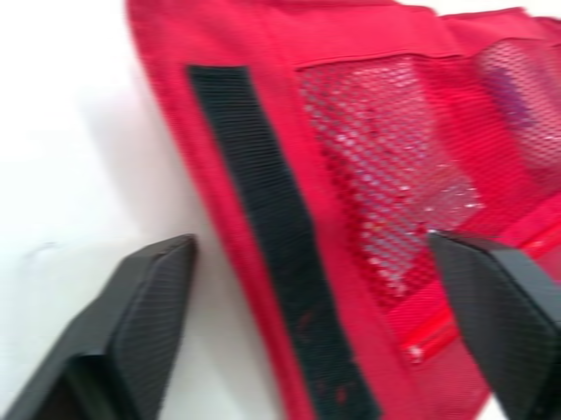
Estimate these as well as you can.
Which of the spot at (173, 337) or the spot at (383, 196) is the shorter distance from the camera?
spot at (173, 337)

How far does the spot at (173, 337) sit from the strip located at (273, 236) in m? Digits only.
0.036

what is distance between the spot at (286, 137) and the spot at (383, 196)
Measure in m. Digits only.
0.041

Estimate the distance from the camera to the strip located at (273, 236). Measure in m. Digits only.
0.097

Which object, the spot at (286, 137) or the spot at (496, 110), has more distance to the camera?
spot at (496, 110)

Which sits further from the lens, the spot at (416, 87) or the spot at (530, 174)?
spot at (530, 174)

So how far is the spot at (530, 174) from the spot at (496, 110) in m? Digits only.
0.038

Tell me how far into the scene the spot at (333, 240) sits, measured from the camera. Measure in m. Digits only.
0.110

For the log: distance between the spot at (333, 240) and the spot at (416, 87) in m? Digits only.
0.079

